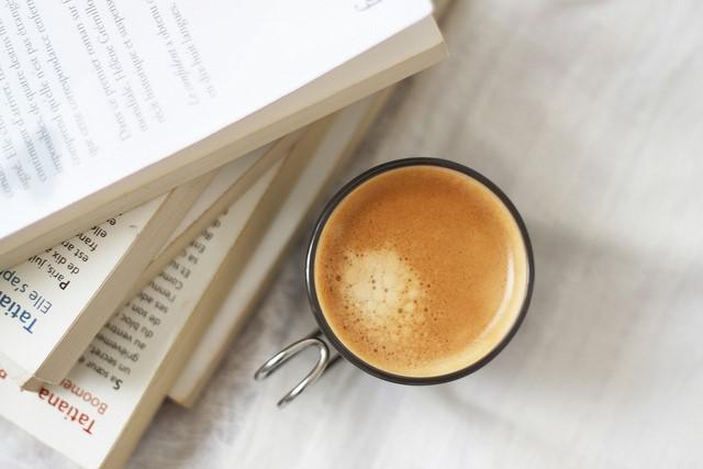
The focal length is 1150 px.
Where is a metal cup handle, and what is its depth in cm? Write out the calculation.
Position in the image: (291, 354)
Endpoints: (257, 380), (327, 346)
Size in pixels = sqrt((327 - 257)**2 + (380 - 346)**2) = 78 px
True size ~ 2.3 cm
Depth = focal length * true size / size in pixels = 1150 * 2.3 / 78 = 33.9 cm
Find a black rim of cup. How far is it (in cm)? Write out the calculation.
Position in the image: (314, 248)
Endpoints: (365, 171), (461, 376)
Size in pixels = sqrt((461 - 365)**2 + (376 - 171)**2) = 226 px
True size ~ 6.4 cm
Depth = focal length * true size / size in pixels = 1150 * 6.4 / 226 = 32.6 cm
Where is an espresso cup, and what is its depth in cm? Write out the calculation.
Position in the image: (413, 275)
Endpoints: (257, 378), (510, 202)
Size in pixels = sqrt((510 - 257)**2 + (378 - 202)**2) = 308 px
True size ~ 9.0 cm
Depth = focal length * true size / size in pixels = 1150 * 9.0 / 308 = 33.6 cm
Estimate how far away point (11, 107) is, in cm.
30.0
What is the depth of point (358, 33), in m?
0.283
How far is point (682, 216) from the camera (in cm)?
35.3
